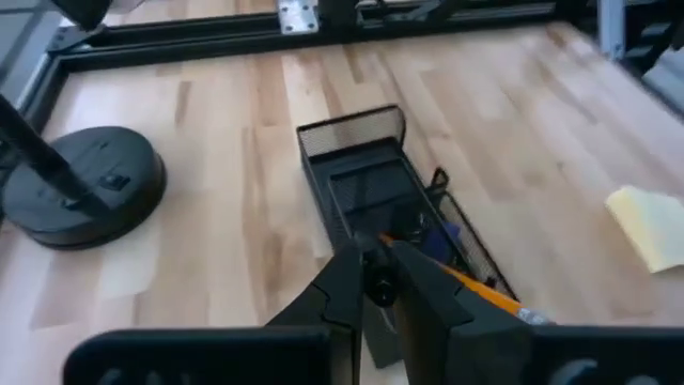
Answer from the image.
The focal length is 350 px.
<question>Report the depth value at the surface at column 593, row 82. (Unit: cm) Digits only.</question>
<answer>44.7</answer>
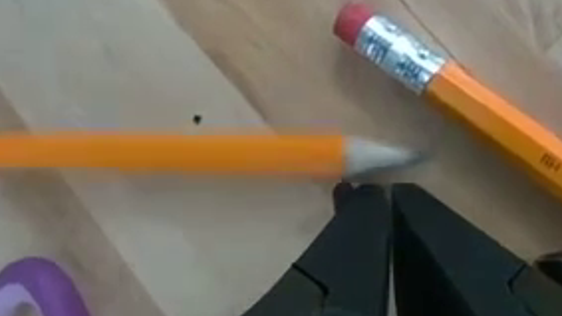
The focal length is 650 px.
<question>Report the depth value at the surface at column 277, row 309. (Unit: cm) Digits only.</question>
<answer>6.7</answer>
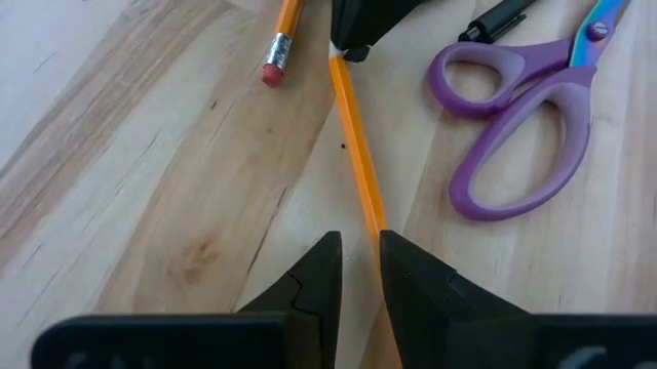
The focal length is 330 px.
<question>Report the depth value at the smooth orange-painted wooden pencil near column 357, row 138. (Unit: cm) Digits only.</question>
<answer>12.7</answer>
